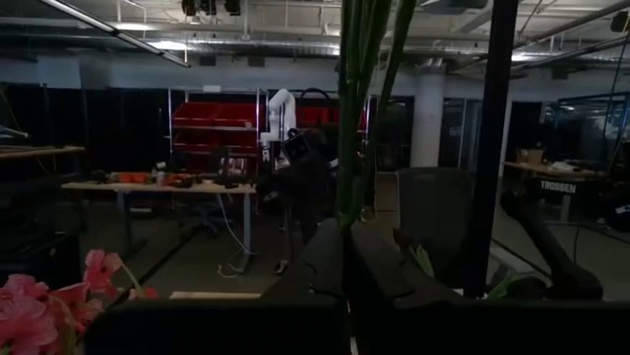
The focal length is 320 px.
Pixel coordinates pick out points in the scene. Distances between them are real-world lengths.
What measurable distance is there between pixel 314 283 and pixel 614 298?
12.316 feet

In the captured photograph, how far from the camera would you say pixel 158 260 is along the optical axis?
3.01 meters

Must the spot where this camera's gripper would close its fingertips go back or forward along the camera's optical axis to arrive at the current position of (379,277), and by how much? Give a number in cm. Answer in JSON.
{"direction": "back", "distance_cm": 4.2}

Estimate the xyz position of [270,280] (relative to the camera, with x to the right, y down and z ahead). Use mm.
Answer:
(-397, 845, 2697)

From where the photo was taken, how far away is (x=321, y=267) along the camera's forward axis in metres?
0.07

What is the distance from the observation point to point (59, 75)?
4.33 meters

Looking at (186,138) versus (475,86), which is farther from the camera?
(475,86)

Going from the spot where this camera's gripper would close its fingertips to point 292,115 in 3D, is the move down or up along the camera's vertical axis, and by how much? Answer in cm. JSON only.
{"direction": "up", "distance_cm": 56.5}

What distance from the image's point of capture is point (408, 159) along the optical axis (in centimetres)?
528.5

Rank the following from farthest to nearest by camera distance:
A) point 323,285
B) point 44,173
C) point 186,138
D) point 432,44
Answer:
point 432,44 > point 186,138 > point 44,173 > point 323,285

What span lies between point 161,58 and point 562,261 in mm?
5125

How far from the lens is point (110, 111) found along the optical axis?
409.6 centimetres

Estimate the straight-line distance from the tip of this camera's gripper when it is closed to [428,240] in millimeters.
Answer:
1540

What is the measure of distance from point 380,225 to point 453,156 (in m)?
2.02

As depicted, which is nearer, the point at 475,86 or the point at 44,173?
the point at 44,173

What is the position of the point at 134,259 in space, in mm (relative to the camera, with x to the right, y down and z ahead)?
(-1745, 756, 3023)

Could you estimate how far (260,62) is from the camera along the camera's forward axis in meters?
4.78

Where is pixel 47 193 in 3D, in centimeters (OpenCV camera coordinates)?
(-271.2, 13.3, 317.4)

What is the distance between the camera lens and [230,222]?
3691 millimetres

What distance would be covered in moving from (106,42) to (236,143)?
234.0 cm

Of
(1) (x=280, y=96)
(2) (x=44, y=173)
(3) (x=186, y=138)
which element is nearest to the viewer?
(1) (x=280, y=96)

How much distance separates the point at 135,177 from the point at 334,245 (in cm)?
334.6

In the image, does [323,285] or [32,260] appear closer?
[323,285]

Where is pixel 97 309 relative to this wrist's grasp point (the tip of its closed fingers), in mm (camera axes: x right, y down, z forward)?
(-159, 68, 105)

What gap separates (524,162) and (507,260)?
4663 mm

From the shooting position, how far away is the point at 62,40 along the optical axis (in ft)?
13.84

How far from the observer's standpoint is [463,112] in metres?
5.18
